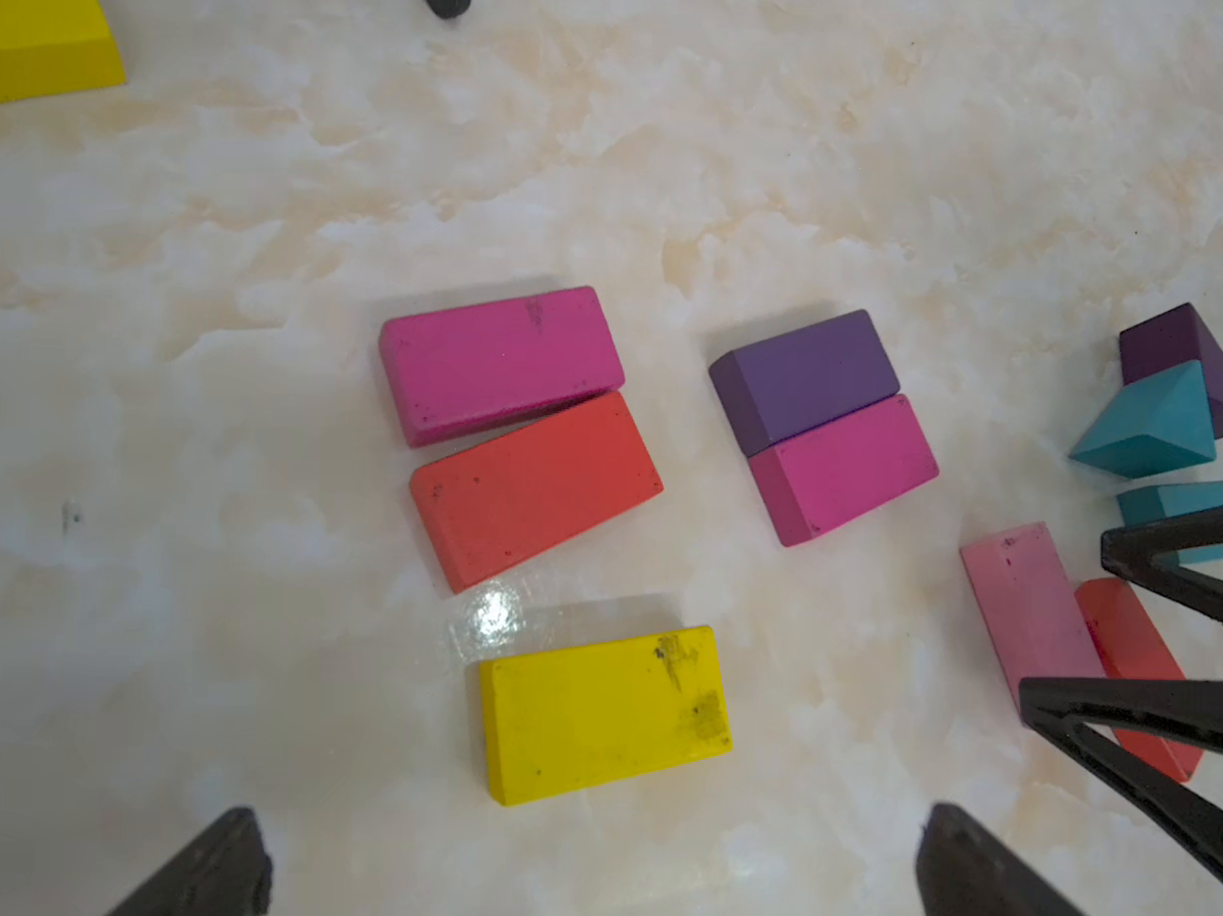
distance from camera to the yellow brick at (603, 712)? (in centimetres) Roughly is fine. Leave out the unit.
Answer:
16
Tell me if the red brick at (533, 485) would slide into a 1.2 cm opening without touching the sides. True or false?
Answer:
False.
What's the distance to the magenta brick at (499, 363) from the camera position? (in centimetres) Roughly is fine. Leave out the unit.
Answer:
17
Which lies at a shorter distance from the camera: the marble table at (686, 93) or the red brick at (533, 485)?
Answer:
red brick
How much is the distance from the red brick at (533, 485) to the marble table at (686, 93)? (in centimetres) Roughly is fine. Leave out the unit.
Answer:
16
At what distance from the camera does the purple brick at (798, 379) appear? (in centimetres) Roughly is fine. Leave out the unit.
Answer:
21
